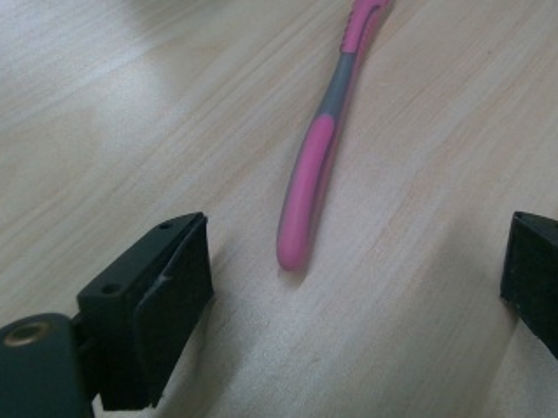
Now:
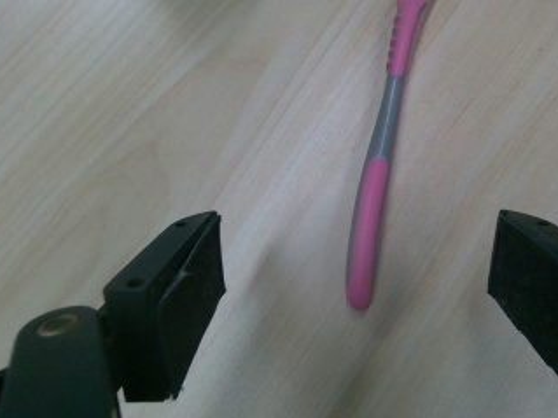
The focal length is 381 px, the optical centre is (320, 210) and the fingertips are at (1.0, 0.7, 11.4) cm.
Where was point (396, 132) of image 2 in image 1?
[345, 97]
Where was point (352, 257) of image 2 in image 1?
[286, 214]
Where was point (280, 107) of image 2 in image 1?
[231, 84]
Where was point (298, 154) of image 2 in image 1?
[243, 124]
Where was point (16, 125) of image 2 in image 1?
out of view
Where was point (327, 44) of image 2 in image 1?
[285, 38]
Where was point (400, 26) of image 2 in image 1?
[353, 17]
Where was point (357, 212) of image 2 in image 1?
[298, 164]
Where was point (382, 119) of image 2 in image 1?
[332, 84]
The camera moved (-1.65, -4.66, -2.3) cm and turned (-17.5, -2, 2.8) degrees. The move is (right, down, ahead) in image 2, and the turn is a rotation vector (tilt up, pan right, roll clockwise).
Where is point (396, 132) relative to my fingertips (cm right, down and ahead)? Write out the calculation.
In image 1: (345, 97)
Lens distortion: small
Corrected for the turn = (345, 97) rotated by (17.5, 2, -2.8) degrees = (354, -49)
Parallax in y = -49 - 132 = -181 px
Pixels from centre = -49 - 210 = -259 px
Depth = (focal length * move down - pixels from centre * move ahead) / parallax = (381 * (-4.66) - (-259) * (-2.3)) / (-181) = (-1775.46 - 595.7) / (-181) = -2371.16 / (-181) = 13.1 cm
Right of the camera = (x - centre x) * depth / focal length = (396 - 320) * 13.1 / 381 = 2.6 cm
Down from the camera = (y - centre y) * depth / focal length = (132 - 210) * 13.1 / 381 = -2.7 cm
From the fingertips = (right, down, depth) - fingertips = (2.6, -2.7, 13.1) - (1.0, 0.7, 11.4) = (1.6, -3.4, 1.7) cm
If I closed now, would that point be between the fingertips? no
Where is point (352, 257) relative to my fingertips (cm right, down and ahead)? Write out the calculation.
In image 1: (286, 214)
Lens distortion: small
Corrected for the turn = (286, 214) rotated by (17.5, 2, -2.8) degrees = (296, 96)
Parallax in y = 96 - 257 = -161 px
Pixels from centre = 96 - 210 = -114 px
Depth = (focal length * move down - pixels from centre * move ahead) / parallax = (381 * (-4.66) - (-114) * (-2.3)) / (-161) = (-1775.46 - 262.2) / (-161) = -2037.66 / (-161) = 12.7 cm
Right of the camera = (x - centre x) * depth / focal length = (352 - 320) * 12.7 / 381 = 1.1 cm
Down from the camera = (y - centre y) * depth / focal length = (257 - 210) * 12.7 / 381 = 1.6 cm
From the fingertips = (right, down, depth) - fingertips = (1.1, 1.6, 12.7) - (1.0, 0.7, 11.4) = (0.1, 0.9, 1.3) cm
If I closed now, would that point be between the fingertips? maybe
